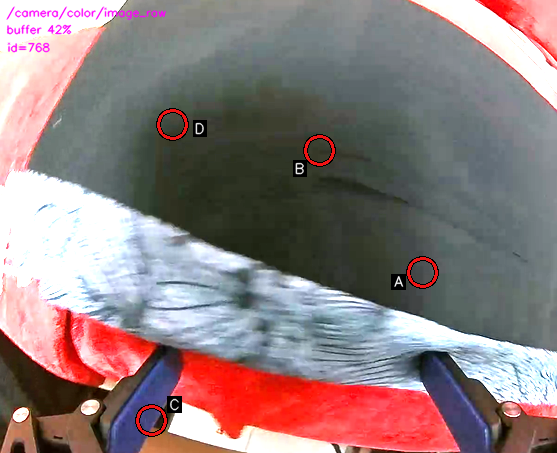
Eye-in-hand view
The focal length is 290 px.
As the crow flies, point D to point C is 109 mm.
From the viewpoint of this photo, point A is 105 mm away.
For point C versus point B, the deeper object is point B.
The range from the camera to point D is 105 mm.
